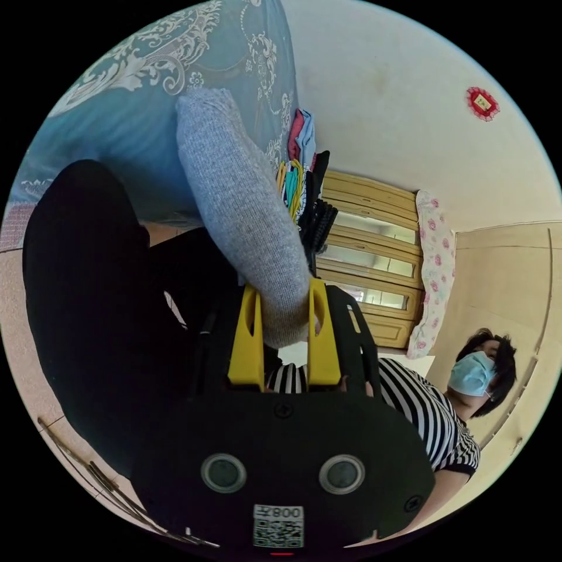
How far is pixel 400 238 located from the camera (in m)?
1.350

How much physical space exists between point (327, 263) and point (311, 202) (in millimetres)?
936

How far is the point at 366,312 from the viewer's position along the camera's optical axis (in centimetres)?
150.4

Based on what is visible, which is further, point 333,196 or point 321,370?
point 333,196

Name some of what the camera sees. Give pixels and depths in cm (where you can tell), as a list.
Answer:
- gray sweater (245, 222)
- stacked clothes (302, 169): 59.3 cm

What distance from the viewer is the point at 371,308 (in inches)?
58.59

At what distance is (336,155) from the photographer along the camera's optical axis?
1.102 metres

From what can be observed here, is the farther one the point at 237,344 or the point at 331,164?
the point at 331,164

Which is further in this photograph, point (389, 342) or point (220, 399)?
point (389, 342)

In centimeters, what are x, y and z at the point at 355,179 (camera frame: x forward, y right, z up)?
(130.1, 70.4, 101.8)

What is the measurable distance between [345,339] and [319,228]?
988mm

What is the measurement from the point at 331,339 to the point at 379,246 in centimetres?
162.9

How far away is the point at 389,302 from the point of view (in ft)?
4.821

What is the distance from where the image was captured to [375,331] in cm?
152.1

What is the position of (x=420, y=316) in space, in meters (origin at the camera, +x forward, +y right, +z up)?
(1.328, 1.442, -0.326)

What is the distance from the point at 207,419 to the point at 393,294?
1.823 m

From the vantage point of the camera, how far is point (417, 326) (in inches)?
51.51

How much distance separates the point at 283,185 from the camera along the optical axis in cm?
61.9
